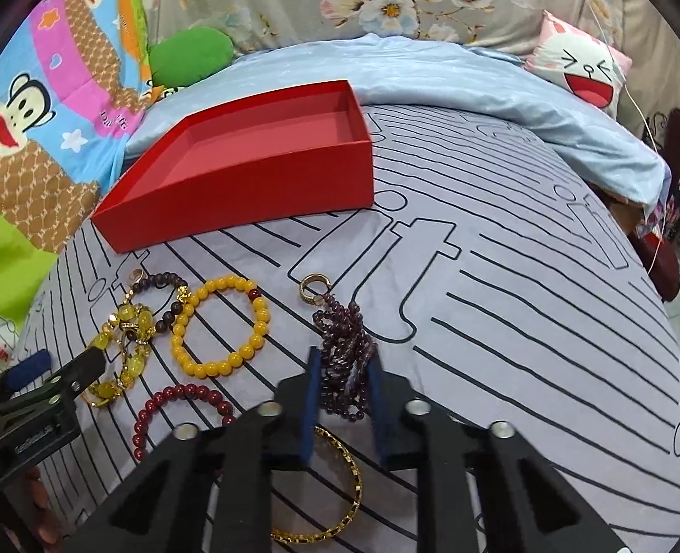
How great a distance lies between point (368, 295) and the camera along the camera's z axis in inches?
5.81

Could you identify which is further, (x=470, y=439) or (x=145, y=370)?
(x=145, y=370)

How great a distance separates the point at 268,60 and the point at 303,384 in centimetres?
97.8

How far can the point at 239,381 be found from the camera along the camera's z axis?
12.5 cm

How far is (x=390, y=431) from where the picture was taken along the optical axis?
2.72 inches

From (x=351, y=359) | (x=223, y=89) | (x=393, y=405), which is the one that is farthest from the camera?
(x=223, y=89)

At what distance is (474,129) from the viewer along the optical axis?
0.917 feet

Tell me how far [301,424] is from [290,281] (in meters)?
0.10

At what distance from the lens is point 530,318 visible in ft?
0.41

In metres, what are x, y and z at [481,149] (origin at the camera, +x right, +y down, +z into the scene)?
(0.148, -0.135, 0.244)

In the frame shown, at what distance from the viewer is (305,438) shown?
6.7 cm

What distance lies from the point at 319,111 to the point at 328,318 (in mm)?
321

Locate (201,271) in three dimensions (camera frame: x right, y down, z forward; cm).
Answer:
(-9.4, -0.4, 17.4)

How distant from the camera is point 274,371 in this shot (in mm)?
127

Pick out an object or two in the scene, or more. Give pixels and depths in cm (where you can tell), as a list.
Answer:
- empty red box (262, 164): 15.6 cm
- pink face pillow (582, 74)
- small gold ring (314, 288)
- dark red bead bracelet (181, 403)
- light blue quilt (478, 83): 36.0 cm
- dark purple bead necklace (343, 345)

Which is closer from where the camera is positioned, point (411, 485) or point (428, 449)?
point (428, 449)

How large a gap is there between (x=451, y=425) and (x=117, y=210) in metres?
0.25

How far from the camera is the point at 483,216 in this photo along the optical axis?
177 millimetres
